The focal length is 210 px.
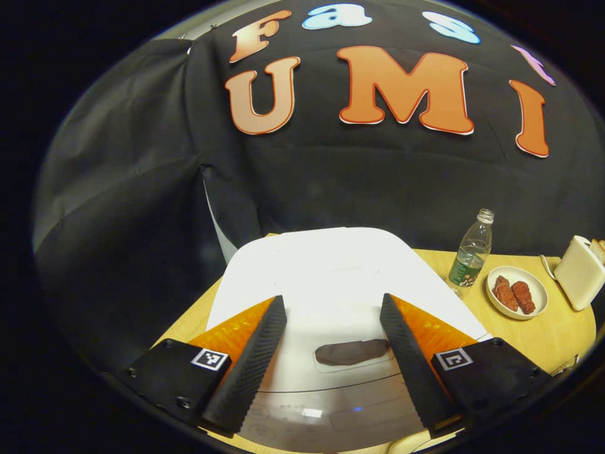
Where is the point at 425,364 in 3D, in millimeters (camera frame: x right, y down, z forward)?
(55, 75, 60)

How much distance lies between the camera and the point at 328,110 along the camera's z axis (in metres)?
0.463

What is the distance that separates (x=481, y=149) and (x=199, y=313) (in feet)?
2.734

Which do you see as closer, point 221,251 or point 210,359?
point 210,359

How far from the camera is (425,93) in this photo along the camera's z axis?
32.9cm

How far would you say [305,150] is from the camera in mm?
539

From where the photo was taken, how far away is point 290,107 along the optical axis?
0.504 meters

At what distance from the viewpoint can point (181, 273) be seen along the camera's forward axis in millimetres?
753

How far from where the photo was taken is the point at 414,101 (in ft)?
1.161

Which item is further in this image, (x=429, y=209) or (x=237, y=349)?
(x=429, y=209)

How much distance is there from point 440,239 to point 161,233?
0.944 m

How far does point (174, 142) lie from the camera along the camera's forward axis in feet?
2.048

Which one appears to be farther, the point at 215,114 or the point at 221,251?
the point at 221,251

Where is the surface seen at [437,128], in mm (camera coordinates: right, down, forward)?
(323, -282, 361)

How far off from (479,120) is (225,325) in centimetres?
65.2

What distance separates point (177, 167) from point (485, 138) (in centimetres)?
102.8

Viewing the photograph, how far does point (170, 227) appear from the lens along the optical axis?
0.675m
